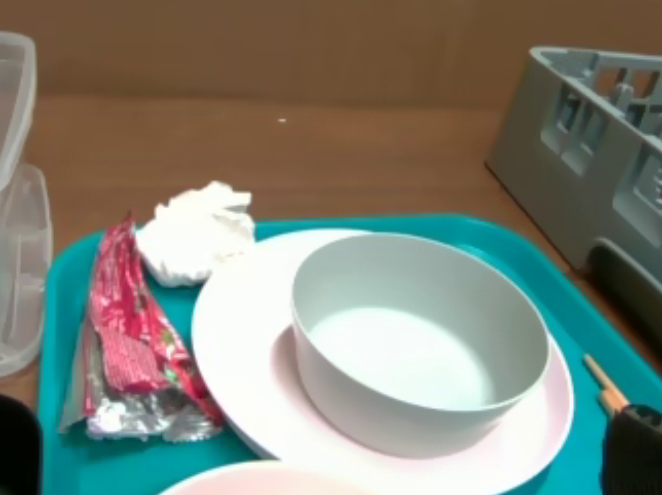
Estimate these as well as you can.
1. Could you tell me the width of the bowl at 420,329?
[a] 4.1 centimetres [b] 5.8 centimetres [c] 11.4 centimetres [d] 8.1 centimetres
[c] 11.4 centimetres
